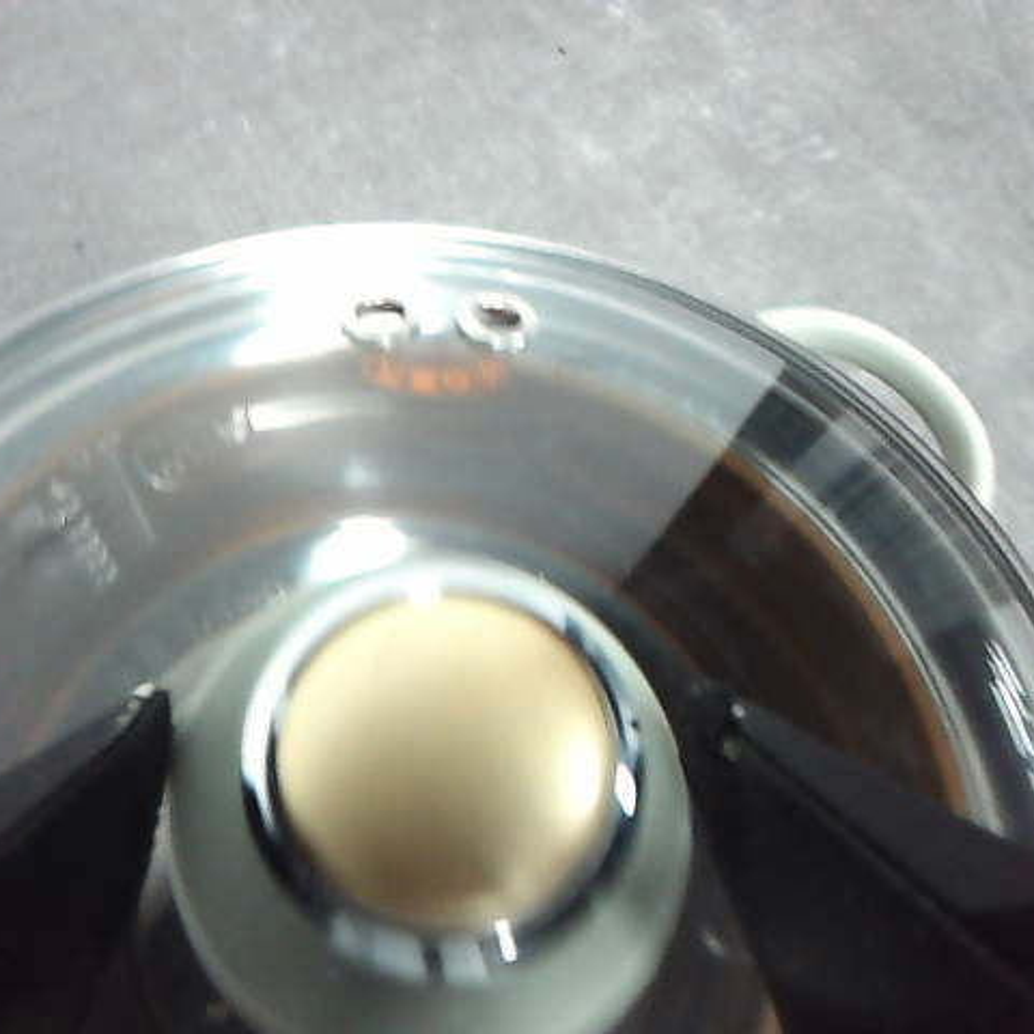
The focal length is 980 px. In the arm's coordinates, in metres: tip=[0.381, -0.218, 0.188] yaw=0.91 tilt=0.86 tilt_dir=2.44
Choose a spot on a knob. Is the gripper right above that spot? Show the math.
Knob: pixel (442, 755)
Going straight down, the gripper lands at: (429, 716)
Gap right in the picture ≈ 0.001 m
Gap up in the picture ≈ -0.009 m
Picture right, in the arm's axes = (cos(yaw), sin(yaw)) = (cos(0.91), sin(0.91)) = (0.614, 0.790)
Picture up, in the arm's axes = (-sin(yaw), cos(yaw)) = (-0.790, 0.614)
Move = gap right × picture right + gap up × picture up = 0.001 × (0.614, 0.790) + (-0.009) × (-0.790, 0.614) = (0.008, -0.005) m
New position = tip + move = (0.381, -0.218) + (0.008, -0.005) = (0.389, -0.223) m
Distance to move = √(0.008² + (-0.005)²) = 0.009 m
Lined up (within 0.02 m)? 0.009 < 0.02, so yes
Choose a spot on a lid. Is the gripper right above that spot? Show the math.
Lid: pixel (263, 429)
Going straight down, the gripper lands at: (429, 716)
Gap right in the picture ≈ -0.033 m
Gap up in the picture ≈ 0.075 m
Picture right, in the arm's axes = (cos(yaw), sin(yaw)) = (cos(0.91), sin(0.91)) = (0.614, 0.790)
Picture up, in the arm's axes = (-sin(yaw), cos(yaw)) = (-0.790, 0.614)
Move = gap right × picture right + gap up × picture up = -0.033 × (0.614, 0.790) + 0.075 × (-0.790, 0.614) = (-0.080, 0.020) m
New position = tip + move = (0.381, -0.218) + (-0.080, 0.020) = (0.301, -0.198) m
Distance to move = √((-0.080)² + 0.020²) = 0.082 m
Lined up (within 0.02 m)? 0.082 ≥ 0.02, so no
